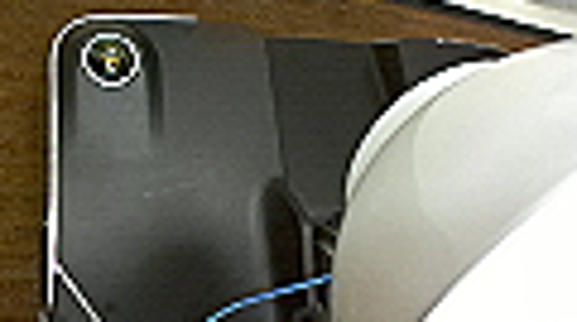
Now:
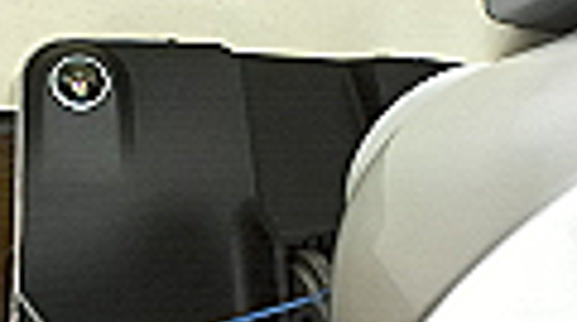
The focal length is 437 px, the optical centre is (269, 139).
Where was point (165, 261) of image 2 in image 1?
[194, 236]
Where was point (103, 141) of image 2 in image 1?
[133, 118]
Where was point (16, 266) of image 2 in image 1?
[52, 237]
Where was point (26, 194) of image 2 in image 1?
[60, 169]
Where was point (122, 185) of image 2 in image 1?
[152, 161]
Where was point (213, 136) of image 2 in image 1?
[240, 115]
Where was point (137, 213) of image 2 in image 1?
[166, 189]
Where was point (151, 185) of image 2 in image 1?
[180, 161]
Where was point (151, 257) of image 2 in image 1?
[180, 231]
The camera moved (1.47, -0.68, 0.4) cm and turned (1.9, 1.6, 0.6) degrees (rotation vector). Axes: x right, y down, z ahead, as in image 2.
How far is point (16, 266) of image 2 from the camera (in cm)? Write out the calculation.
Match in image 1: (52, 237)
Lens distortion: small
With the camera's turn undone = (52, 237) rotated by (-1.9, -1.6, -0.6) degrees = (36, 256)
Shift in x = 36 - 16 = 20 px
Pixels from centre = 36 - 269 = -233 px
Depth = (focal length × move right - pixels from centre × move ahead) / shift = (437 × 1.47 - (-233) × 0.4) / 20 = (642.39 - (-93.2)) / 20 = 735.59 / 20 = 36.8 cm
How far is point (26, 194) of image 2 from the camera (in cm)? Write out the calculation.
Match in image 1: (60, 169)
Lens distortion: small
With the camera's turn undone = (60, 169) rotated by (-1.9, -1.6, -0.6) degrees = (45, 186)
Shift in x = 45 - 26 = 19 px
Pixels from centre = 45 - 269 = -224 px
Depth = (focal length × move right - pixels from centre × move ahead) / shift = (437 × 1.47 - (-224) × 0.4) / 19 = (642.39 - (-89.6)) / 19 = 731.99 / 19 = 38.5 cm
